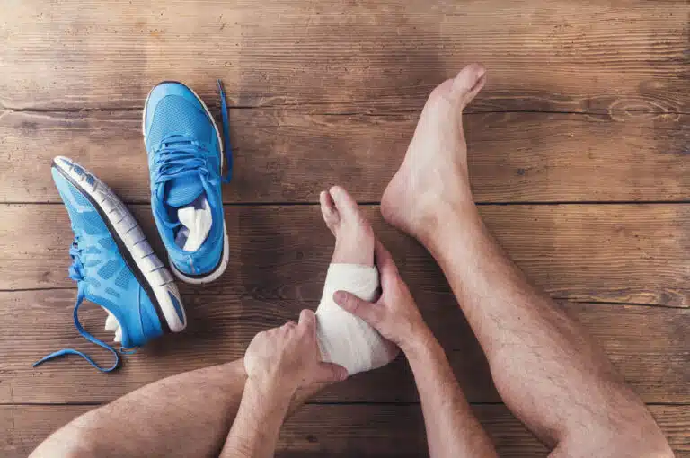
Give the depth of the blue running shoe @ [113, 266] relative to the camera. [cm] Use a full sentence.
Seen from the camera, the blue running shoe @ [113, 266] lies at a depth of 81.6 cm.
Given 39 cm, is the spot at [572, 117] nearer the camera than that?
nope
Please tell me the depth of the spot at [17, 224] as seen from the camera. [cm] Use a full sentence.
Relative to the camera, the spot at [17, 224] sits at a depth of 85.0 cm.
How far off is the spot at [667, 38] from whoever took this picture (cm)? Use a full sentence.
In camera coordinates, the spot at [667, 38] has a depth of 85.6 cm.
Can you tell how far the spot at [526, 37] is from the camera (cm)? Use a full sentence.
The spot at [526, 37] sits 85.6 cm from the camera.
